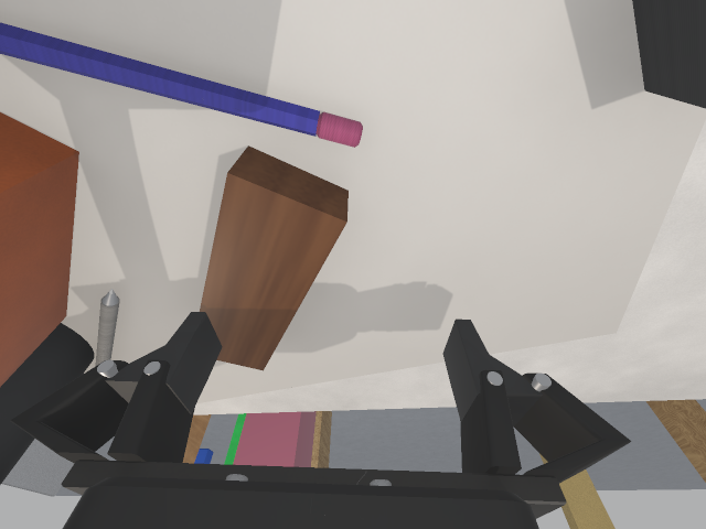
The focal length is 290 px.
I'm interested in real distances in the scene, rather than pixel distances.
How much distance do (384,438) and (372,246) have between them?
2546 mm

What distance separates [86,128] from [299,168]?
2.68 inches

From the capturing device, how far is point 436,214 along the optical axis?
0.368ft

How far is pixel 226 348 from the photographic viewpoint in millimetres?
140

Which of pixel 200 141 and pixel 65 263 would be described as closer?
pixel 200 141

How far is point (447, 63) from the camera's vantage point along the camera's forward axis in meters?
0.080

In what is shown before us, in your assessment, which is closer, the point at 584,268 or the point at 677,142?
the point at 677,142

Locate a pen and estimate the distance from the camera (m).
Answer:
[107,326], 0.152 m

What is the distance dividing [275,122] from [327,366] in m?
0.154

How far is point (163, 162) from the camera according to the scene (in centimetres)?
9.9

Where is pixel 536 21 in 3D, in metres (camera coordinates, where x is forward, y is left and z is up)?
(0.074, -0.047, 0.062)

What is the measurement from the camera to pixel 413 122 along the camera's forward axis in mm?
90

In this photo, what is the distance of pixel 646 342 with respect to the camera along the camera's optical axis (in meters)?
0.175

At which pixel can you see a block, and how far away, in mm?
(267, 252), 99 mm

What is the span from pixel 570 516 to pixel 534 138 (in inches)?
81.97

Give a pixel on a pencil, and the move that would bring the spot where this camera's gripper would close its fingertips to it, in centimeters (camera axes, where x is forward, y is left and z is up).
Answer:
(174, 85), offset (-4.3, 3.9, 7.8)

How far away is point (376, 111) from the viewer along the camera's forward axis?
0.088m

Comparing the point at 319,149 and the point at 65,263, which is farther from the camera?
the point at 65,263

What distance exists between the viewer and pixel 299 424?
1.163 meters

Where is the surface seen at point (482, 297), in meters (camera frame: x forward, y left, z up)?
(0.144, -0.065, -0.016)
